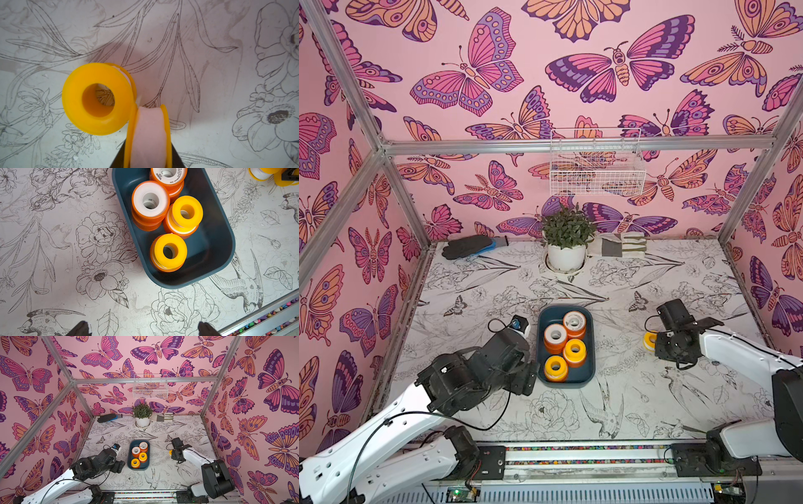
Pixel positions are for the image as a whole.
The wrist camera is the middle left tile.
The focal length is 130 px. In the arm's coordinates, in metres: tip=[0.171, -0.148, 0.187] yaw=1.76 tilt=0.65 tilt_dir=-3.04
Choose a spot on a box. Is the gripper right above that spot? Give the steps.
Box: at (214, 243)
Spot straight below the gripper: (139, 296)
Error right in the image: about 0.151 m
Error up in the image: about 0.097 m
Image right, in the arm's axes = (cos(yaw), sin(yaw)) = (cos(1.76), sin(1.76)) = (-0.188, 0.982)
Image up, in the arm's axes = (-sin(yaw), cos(yaw)) = (-0.982, -0.188)
Move = error right * image right + error up * image up = 0.151 * (-0.188, 0.982) + 0.097 * (-0.982, -0.188) = (-0.124, 0.130) m
New position = tip + move = (0.171, -0.148) + (-0.124, 0.130) = (0.047, -0.018) m
Distance to move = sqrt((-0.124)^2 + 0.130^2) = 0.180 m
Lined up (within 0.02 m)? 0.180 >= 0.02, so no
